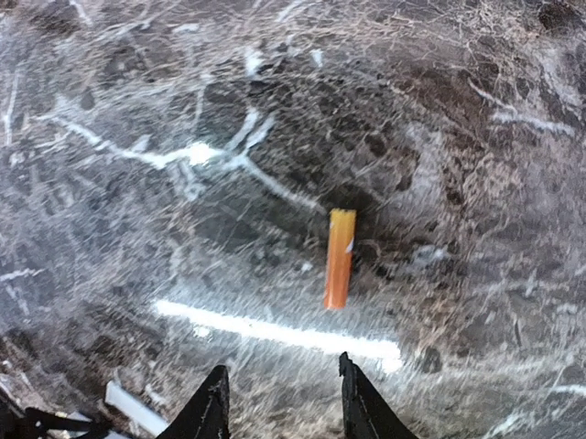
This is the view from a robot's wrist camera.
lens-to-orange-red battery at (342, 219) distance:
12.6 centimeters
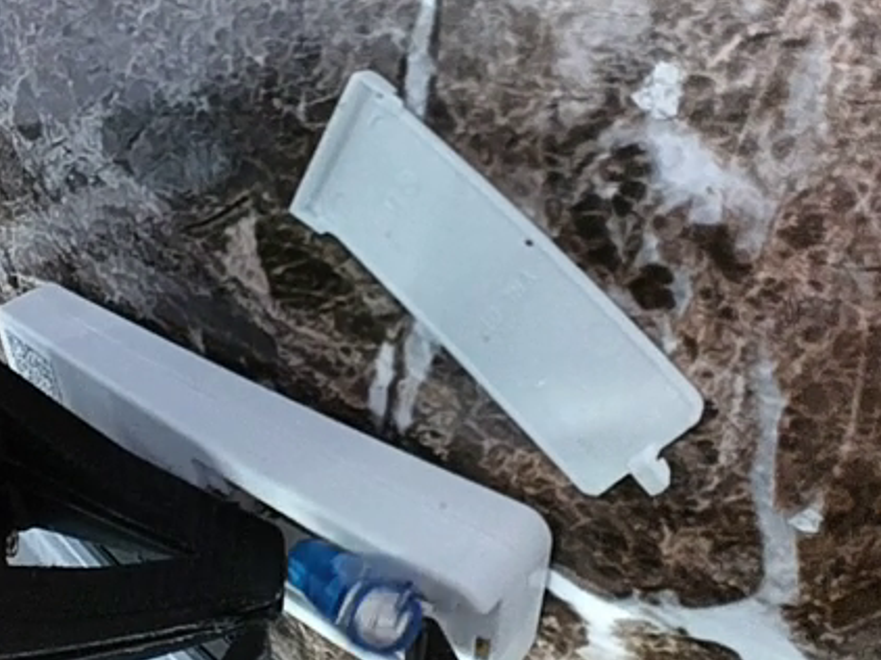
lens-to-detached white battery cover at (525, 320) distance:
9.0 centimeters
